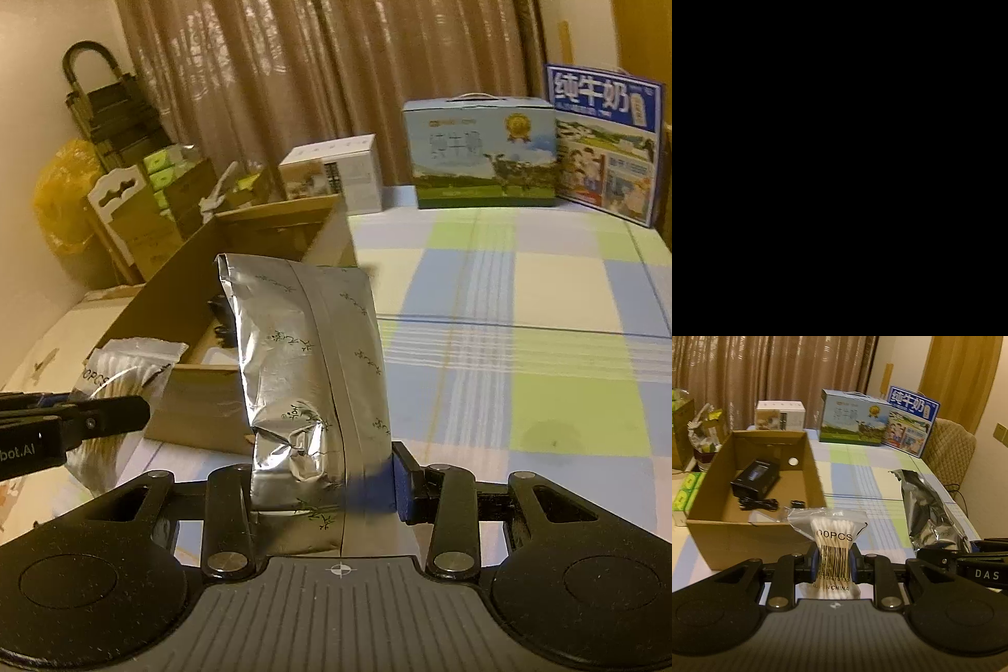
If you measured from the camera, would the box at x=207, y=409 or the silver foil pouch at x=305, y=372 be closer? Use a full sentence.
Measured from the camera, the closer of the box at x=207, y=409 and the silver foil pouch at x=305, y=372 is the silver foil pouch.
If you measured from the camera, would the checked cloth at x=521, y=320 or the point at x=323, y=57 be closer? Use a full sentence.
Measured from the camera, the closer of the checked cloth at x=521, y=320 and the point at x=323, y=57 is the checked cloth at x=521, y=320.
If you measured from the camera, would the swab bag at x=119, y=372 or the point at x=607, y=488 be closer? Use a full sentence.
Measured from the camera, the closer of the swab bag at x=119, y=372 and the point at x=607, y=488 is the swab bag at x=119, y=372.
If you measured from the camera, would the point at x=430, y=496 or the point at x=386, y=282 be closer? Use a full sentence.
Measured from the camera, the closer of the point at x=430, y=496 and the point at x=386, y=282 is the point at x=430, y=496.
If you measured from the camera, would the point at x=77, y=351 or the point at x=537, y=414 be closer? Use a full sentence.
Measured from the camera, the closer of the point at x=77, y=351 and the point at x=537, y=414 is the point at x=537, y=414.
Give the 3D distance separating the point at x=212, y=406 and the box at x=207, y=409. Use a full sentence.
The real-world distance between the point at x=212, y=406 and the box at x=207, y=409 is approximately 9mm.
